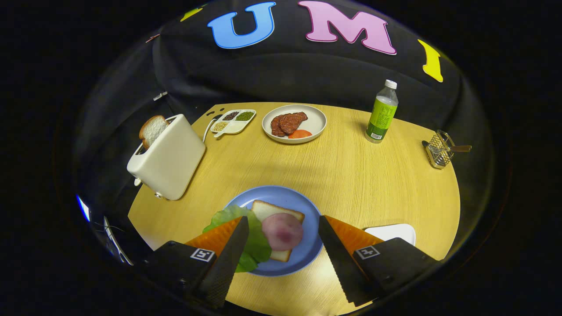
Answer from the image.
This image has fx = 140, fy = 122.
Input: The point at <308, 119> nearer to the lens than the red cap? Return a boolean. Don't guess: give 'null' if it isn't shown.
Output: null
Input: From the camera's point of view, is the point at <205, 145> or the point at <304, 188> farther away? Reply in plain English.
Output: The point at <205, 145>, I'd say.
